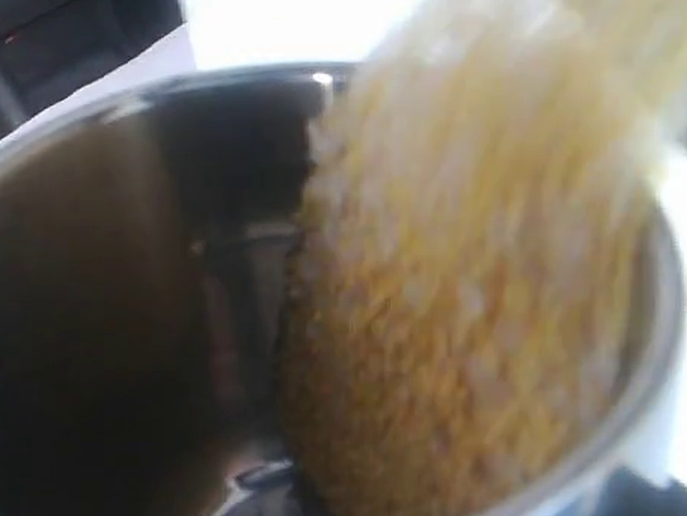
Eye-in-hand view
From the camera, how far is the point at (27, 2)?
(1) 707.7 centimetres
(2) 183.2 centimetres
(3) 360.1 centimetres

2

What depth would a depth sensor at the camera report for the point at (143, 11)?
(1) 168.3 centimetres
(2) 114.1 centimetres

1

the camera and the point at (216, 2) less than 30 centimetres apart?
(1) Yes
(2) No

2

how far away is the point at (143, 11) from the point at (12, 20)
(1) 40.6 centimetres
(2) 139.3 centimetres
(3) 75.2 centimetres
(4) 21.9 centimetres

1

Are the camera and the point at (12, 20) separated by more than 140 centimetres?
(1) No
(2) Yes

2

Is the separation between the point at (341, 35) and the camera under 29 centimetres?
(1) Yes
(2) No

2

